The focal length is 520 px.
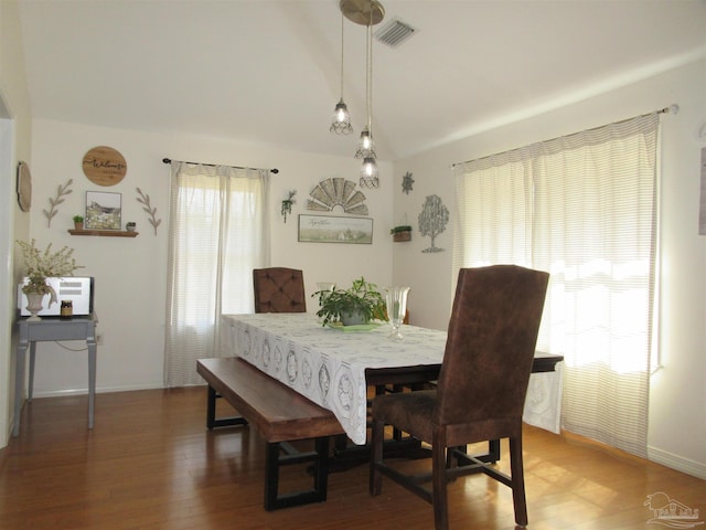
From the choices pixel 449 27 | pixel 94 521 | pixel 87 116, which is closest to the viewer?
pixel 94 521

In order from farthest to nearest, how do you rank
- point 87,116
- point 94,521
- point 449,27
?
point 87,116 > point 449,27 > point 94,521

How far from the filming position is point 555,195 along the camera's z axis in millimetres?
3701

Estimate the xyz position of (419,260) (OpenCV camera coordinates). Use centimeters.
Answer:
(68, -5, 528)

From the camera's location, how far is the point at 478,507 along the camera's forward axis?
239cm

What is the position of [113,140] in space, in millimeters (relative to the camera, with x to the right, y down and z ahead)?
(-2105, -1089, 4527)

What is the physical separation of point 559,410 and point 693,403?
740 millimetres

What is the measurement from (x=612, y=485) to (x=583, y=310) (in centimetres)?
114

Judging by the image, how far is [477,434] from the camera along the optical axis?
6.97 ft

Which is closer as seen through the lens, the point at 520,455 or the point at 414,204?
the point at 520,455

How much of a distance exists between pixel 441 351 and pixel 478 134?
2770 millimetres

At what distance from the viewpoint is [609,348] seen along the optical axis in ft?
10.6

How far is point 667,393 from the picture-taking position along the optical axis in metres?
2.99

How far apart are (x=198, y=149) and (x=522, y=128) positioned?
291 cm

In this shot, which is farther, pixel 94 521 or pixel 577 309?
pixel 577 309

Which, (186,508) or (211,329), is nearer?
(186,508)

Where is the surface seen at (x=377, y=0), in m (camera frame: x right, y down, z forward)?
(0.15, -1.55, 3.02)

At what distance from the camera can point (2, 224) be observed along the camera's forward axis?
117 inches

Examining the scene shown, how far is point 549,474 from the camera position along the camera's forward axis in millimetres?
2826

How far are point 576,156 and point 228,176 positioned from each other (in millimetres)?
3022

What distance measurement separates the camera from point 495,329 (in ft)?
6.80

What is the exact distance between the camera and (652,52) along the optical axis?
2979 millimetres

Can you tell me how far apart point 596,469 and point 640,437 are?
37cm
